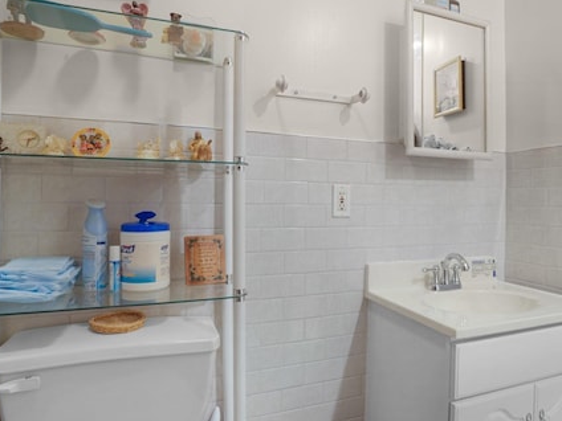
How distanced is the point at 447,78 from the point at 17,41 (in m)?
1.41

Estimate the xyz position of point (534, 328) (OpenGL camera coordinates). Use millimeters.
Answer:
(748, -350, -1028)

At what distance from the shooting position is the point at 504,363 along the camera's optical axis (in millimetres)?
986

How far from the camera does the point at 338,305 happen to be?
136 centimetres

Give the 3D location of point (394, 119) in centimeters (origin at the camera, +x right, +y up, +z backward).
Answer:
(44, 35, -141)

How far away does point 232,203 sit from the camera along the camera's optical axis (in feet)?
3.68

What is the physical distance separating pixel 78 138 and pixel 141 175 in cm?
19

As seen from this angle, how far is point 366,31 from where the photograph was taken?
4.53ft

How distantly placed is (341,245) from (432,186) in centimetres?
47

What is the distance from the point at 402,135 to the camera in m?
1.38

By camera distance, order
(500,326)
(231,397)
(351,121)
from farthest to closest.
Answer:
(351,121) → (231,397) → (500,326)

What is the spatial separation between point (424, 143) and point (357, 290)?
619 mm

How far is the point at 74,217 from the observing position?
1.15m

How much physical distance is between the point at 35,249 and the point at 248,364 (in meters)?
0.71

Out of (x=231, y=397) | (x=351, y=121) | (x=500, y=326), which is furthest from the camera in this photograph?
(x=351, y=121)

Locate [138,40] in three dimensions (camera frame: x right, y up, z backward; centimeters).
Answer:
(-40, 48, -112)

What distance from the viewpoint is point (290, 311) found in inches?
51.5

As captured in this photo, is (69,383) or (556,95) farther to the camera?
(556,95)

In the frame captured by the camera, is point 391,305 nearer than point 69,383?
No

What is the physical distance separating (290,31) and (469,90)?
77cm

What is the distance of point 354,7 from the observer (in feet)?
4.49

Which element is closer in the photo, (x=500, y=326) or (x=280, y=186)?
(x=500, y=326)

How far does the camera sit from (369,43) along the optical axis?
1.38m
